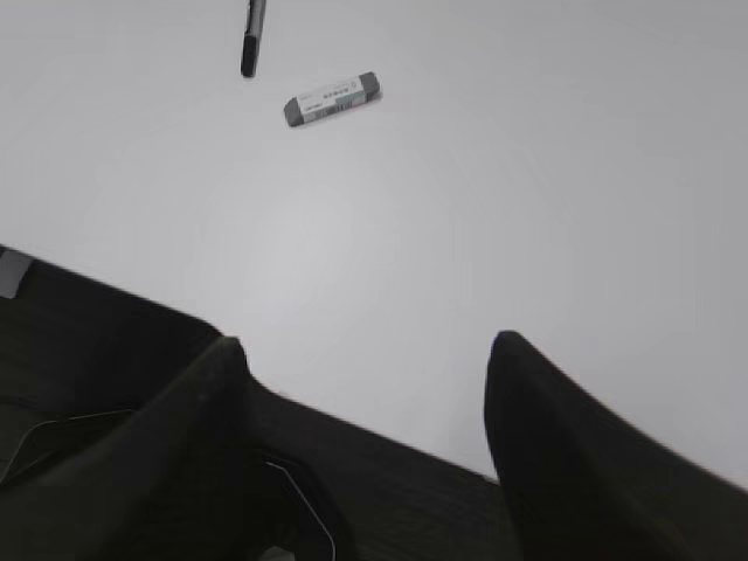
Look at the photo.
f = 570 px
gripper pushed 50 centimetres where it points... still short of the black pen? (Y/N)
N
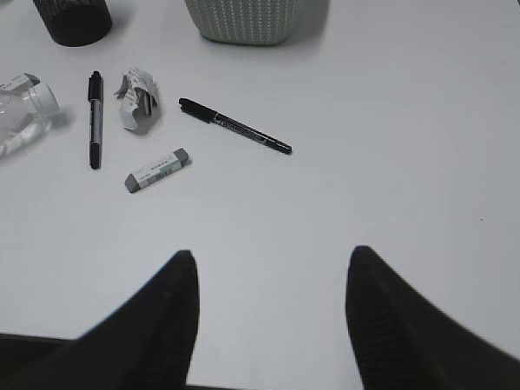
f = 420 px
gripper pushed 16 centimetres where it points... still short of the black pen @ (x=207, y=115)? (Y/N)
Y
